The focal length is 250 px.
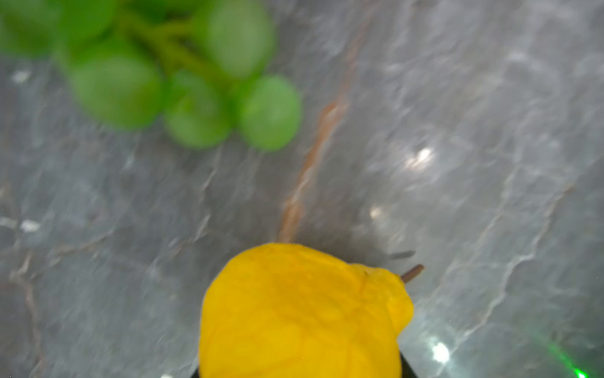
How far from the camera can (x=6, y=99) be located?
0.079 m

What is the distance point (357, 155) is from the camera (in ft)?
0.269

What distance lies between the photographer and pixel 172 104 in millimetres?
61

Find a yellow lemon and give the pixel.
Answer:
(300, 326)

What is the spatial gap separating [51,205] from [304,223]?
0.297 feet

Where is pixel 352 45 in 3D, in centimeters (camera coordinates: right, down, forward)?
(1.5, -4.0, 7.3)

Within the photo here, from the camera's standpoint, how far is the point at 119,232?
91mm

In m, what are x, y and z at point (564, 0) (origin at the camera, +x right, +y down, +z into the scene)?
(0.074, -0.050, 0.070)

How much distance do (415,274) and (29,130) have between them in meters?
0.141

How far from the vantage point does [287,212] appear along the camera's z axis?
0.088 meters

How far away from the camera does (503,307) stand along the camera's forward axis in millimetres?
97

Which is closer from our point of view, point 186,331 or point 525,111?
point 525,111

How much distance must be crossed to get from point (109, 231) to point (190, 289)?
0.035 metres

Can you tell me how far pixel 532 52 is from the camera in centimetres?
7.4

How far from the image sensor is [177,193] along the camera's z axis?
87 mm

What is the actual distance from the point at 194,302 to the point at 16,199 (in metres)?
0.071

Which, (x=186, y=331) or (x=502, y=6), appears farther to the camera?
(x=186, y=331)
